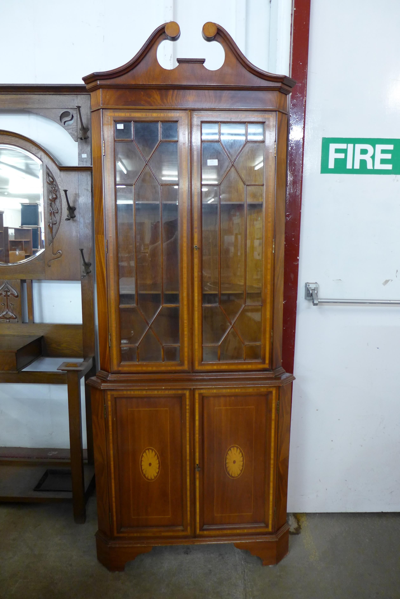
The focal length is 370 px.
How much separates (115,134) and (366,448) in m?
2.15

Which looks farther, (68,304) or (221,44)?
(68,304)

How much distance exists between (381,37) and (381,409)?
1.99 m

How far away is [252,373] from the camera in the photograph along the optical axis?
5.71ft

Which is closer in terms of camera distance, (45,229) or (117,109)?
(117,109)

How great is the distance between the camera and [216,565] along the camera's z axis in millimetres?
1858

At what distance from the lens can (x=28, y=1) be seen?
6.98 ft

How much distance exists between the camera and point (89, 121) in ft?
6.74

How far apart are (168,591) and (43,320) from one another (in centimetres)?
163

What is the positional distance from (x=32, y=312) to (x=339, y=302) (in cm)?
182

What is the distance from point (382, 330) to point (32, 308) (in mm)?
2070

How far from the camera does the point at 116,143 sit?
160cm

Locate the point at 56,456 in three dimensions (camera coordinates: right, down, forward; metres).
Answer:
(-0.94, 1.03, 2.42)

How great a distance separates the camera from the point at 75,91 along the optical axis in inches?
79.3

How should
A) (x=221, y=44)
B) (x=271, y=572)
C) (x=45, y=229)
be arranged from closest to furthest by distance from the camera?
1. (x=221, y=44)
2. (x=271, y=572)
3. (x=45, y=229)

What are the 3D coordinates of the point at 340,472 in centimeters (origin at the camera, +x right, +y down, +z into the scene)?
(82, 102, 217)

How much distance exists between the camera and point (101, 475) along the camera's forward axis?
5.75ft

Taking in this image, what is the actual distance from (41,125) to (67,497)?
217cm

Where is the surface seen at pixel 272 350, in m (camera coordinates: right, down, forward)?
(0.34, 0.24, 1.73)

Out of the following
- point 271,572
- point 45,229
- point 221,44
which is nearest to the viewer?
point 221,44

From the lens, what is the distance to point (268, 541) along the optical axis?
1.83 meters

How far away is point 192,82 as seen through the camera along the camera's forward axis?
1.56 meters

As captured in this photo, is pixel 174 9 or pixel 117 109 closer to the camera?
pixel 117 109
